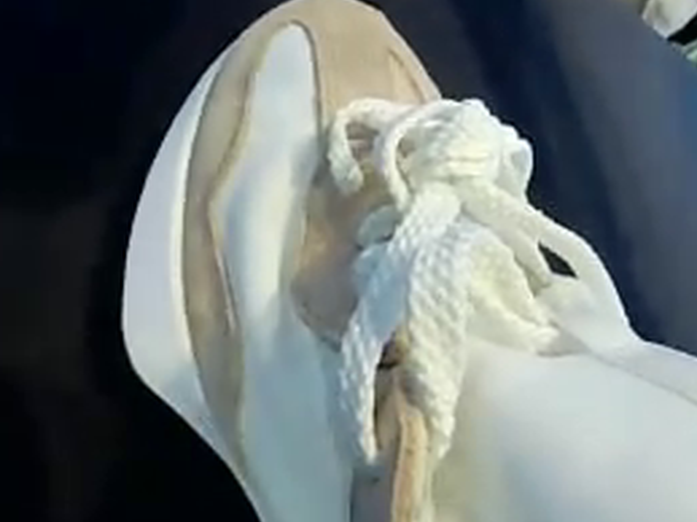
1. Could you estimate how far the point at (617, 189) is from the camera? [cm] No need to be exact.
39 centimeters
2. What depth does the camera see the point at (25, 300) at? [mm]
169 millimeters
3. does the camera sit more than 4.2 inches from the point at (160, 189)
Yes
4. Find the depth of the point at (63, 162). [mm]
190 millimeters
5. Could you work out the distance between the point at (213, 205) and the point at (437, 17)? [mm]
257 millimeters
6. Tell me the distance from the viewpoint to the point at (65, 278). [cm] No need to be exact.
18 centimeters
